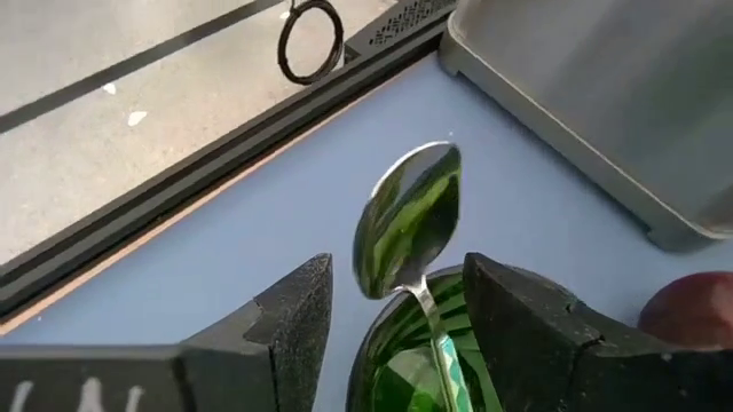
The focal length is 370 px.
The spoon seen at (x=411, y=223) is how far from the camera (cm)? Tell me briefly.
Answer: About 11cm from the camera.
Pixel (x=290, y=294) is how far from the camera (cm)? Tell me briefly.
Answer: About 8cm from the camera.
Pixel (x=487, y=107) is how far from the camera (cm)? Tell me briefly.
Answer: About 31cm from the camera.
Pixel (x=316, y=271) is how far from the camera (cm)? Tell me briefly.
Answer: About 9cm from the camera.
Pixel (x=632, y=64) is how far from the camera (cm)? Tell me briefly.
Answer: About 21cm from the camera.
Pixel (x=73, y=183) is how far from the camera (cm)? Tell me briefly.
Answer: About 91cm from the camera.
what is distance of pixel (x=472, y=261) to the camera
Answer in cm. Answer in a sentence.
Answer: That's 10cm.
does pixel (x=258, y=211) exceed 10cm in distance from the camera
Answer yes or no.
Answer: Yes
